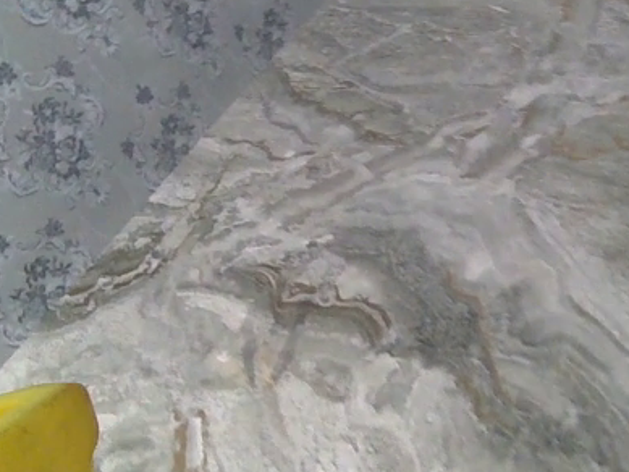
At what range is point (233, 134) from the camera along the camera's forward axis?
14.09 inches

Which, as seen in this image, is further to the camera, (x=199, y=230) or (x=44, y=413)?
(x=199, y=230)

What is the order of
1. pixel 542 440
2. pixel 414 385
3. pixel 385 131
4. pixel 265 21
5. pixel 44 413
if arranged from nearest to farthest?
pixel 44 413 → pixel 542 440 → pixel 414 385 → pixel 385 131 → pixel 265 21

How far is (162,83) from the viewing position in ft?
1.30

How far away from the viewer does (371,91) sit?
1.150 feet

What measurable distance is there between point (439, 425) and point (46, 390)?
0.17 metres

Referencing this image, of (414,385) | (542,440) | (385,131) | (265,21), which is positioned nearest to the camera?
(542,440)

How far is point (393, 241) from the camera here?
285mm

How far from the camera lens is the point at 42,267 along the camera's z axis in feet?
1.19

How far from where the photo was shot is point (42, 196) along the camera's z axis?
35.1 cm

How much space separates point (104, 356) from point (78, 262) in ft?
0.34

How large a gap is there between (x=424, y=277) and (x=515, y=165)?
0.239 ft

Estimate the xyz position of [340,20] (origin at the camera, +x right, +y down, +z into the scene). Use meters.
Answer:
(0.017, -0.139, 0.400)

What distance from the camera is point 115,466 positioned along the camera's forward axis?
25.8 cm

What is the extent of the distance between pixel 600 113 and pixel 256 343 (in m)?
0.20

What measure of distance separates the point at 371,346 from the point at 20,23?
229 millimetres

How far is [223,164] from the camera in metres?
0.35

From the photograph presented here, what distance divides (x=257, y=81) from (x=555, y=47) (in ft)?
0.57

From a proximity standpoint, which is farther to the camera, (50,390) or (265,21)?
(265,21)

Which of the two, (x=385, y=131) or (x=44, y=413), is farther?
(x=385, y=131)

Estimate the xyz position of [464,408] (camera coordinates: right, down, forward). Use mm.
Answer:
(55, 62, 232)

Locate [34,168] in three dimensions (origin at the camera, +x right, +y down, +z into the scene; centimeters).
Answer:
(-14.3, -3.6, 34.3)

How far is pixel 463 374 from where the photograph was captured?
0.784 feet
